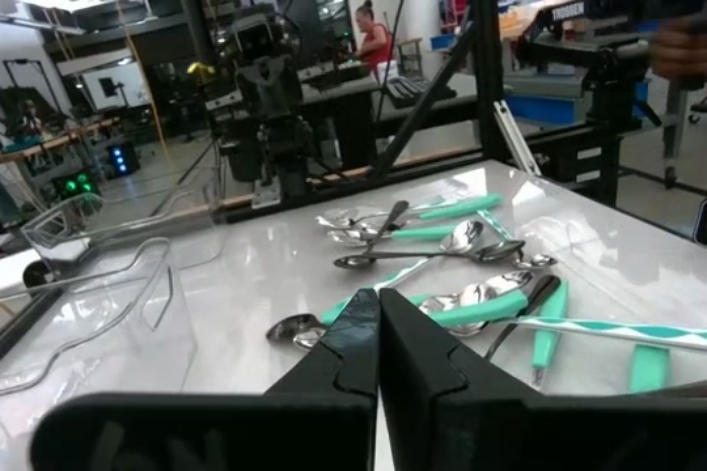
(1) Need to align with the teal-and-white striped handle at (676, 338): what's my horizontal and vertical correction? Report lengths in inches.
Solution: 8.0 in right, 3.7 in down
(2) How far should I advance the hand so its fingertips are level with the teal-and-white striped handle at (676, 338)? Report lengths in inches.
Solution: about 5.1 in
